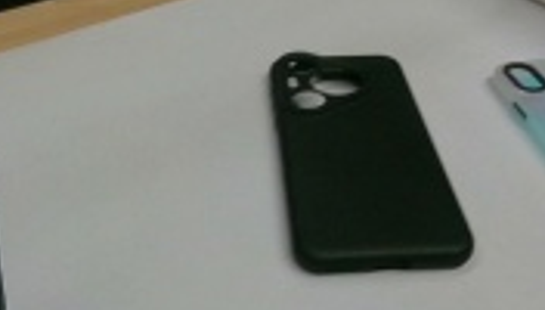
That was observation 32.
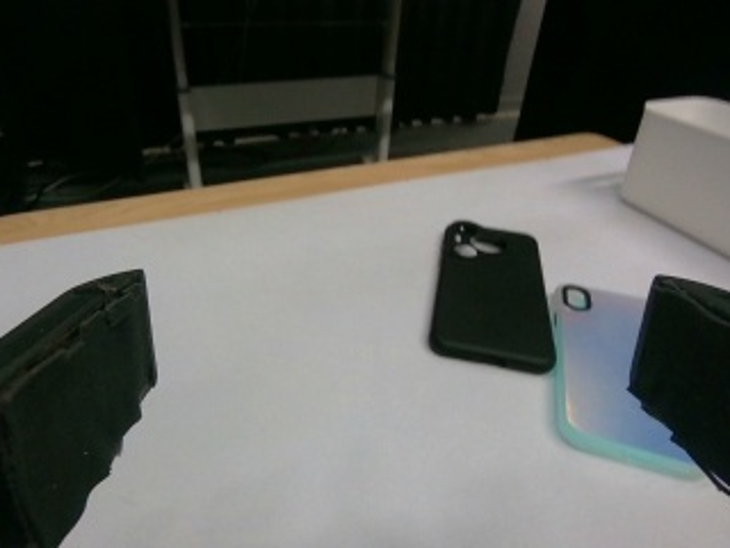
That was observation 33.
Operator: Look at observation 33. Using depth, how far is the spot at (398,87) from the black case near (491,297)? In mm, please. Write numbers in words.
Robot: Two thousand two hundred ninety-four millimetres
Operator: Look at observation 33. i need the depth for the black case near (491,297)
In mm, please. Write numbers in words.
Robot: Three hundred forty-six millimetres
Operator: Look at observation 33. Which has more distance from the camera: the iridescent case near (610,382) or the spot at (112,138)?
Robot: The spot at (112,138)
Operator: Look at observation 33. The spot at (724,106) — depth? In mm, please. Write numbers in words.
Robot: Four hundred ninety-four millimetres
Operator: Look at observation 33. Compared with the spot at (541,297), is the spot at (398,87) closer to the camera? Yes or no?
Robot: No
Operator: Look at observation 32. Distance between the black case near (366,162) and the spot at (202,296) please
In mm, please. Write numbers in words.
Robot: One hundred four millimetres
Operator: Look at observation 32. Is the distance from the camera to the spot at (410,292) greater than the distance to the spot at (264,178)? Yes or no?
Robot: No
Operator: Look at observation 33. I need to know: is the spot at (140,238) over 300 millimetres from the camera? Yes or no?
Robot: Yes
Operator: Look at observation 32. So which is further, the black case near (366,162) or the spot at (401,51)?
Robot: The spot at (401,51)
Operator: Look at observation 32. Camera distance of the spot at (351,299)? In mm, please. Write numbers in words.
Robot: Two hundred seventy millimetres
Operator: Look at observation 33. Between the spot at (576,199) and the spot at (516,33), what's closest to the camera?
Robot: The spot at (576,199)
